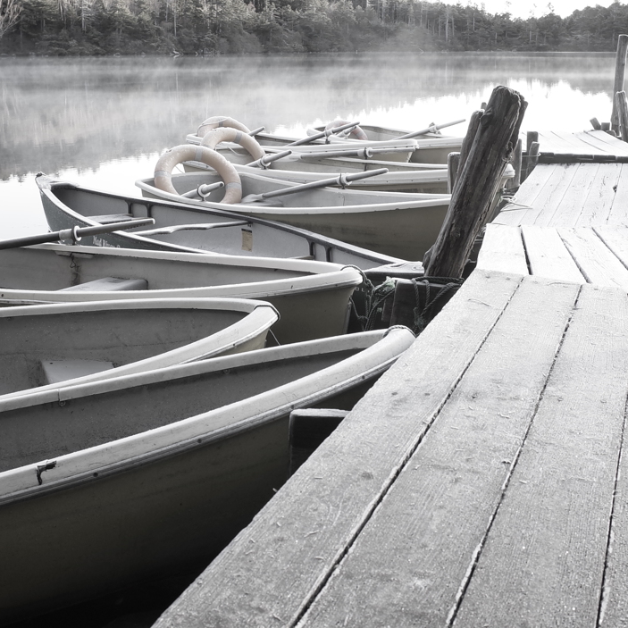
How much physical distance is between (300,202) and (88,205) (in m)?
2.30

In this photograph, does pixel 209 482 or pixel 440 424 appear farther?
pixel 209 482

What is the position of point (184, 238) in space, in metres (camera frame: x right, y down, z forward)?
(-1.25, -0.73, 7.41)

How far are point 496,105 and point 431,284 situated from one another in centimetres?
99

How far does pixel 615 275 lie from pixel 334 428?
1.78 m

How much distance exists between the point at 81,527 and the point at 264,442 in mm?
659

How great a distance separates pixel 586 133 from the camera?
1170 centimetres

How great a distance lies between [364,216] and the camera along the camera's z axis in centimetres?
694

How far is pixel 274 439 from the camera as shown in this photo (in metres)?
2.76

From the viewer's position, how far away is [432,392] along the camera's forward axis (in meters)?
2.00

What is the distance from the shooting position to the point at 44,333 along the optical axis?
3909 mm

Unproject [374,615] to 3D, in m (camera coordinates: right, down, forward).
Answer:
(0.10, 0.47, 1.21)

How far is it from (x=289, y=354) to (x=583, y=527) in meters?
1.82

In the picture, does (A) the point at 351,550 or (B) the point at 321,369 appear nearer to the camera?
(A) the point at 351,550

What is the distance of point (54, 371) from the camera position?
154 inches

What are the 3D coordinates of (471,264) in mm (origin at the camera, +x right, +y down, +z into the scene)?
(942, -294, 4519)

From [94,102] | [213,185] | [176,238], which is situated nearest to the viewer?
[176,238]

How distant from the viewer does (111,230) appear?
503 cm

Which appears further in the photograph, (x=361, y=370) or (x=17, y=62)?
(x=17, y=62)

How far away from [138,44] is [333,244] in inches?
2868

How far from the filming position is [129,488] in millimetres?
2618

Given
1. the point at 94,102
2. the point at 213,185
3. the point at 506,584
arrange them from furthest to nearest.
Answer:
the point at 94,102 → the point at 213,185 → the point at 506,584

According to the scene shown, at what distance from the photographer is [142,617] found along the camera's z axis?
2994 mm
